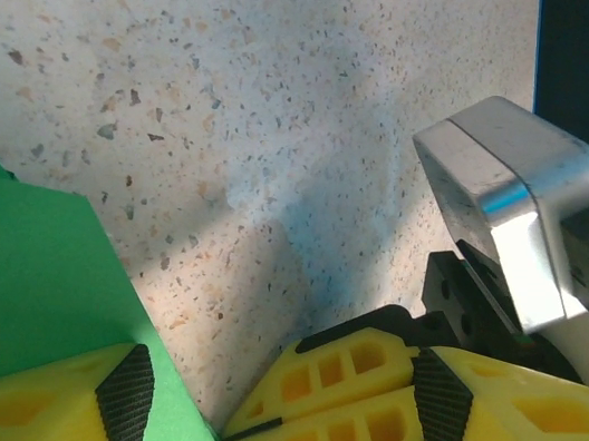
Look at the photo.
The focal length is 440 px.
Find which of point <7, 184> and point <245, 190> lies farther from the camera. point <245, 190>
Can you tell if point <243, 262> is closer to the camera than the rounded silver block at pixel <501, 219>? Reply YES or NO. NO
I need to know which is nearer the camera, point <145, 140> or point <312, 307>. point <145, 140>
Estimate depth: point <534, 155>. In centimetres, please. approximately 8.4 centimetres
What's the camera depth reading for point <92, 248>? In centimetres, please. approximately 8.7 centimetres
How far is point <92, 248> from the rounded silver block at pixel <501, 219>? In centimetres, please. approximately 8.1 centimetres
